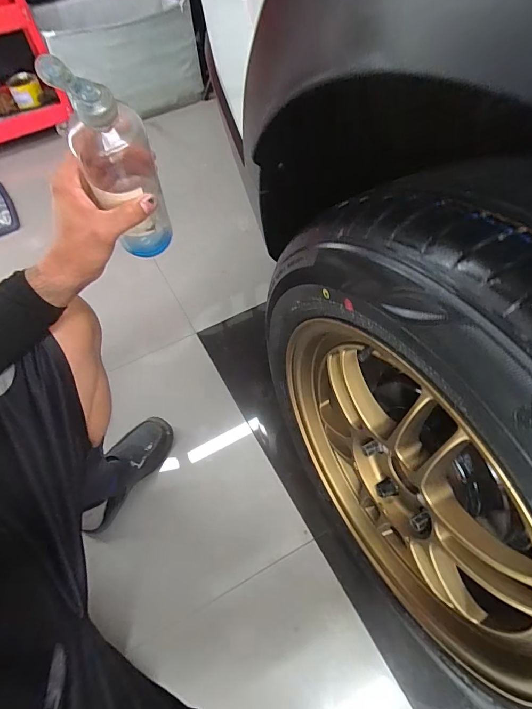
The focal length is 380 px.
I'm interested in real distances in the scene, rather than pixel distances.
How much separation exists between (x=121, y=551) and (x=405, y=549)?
563 mm

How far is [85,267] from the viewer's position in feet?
1.243

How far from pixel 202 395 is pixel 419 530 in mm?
651

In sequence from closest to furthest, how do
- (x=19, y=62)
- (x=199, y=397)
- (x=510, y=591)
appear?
(x=510, y=591), (x=199, y=397), (x=19, y=62)

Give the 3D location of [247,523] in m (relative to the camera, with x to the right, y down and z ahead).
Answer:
(-0.042, 0.369, 0.797)

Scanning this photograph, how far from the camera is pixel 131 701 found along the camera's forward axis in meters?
0.377

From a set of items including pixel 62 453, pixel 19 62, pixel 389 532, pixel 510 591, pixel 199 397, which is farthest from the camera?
pixel 19 62

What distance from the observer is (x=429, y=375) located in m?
0.283

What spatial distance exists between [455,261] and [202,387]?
82.4cm

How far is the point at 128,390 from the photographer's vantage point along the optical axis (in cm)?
103.1

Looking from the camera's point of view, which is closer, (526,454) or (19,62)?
(526,454)

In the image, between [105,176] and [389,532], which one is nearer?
[105,176]

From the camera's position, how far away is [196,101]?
1.957 metres

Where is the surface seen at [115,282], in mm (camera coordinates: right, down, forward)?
(-784, -359, 1976)

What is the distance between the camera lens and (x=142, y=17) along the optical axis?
1774 millimetres

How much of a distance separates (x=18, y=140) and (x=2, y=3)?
19.16 inches

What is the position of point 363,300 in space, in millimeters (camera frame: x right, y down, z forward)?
(80, -42, 319)

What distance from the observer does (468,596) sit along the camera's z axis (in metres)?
0.452

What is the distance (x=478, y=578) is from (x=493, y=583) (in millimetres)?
13

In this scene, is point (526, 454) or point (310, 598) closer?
point (526, 454)

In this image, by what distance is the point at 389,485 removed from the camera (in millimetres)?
533

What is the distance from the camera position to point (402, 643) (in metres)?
0.738

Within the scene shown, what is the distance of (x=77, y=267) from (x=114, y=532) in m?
0.647
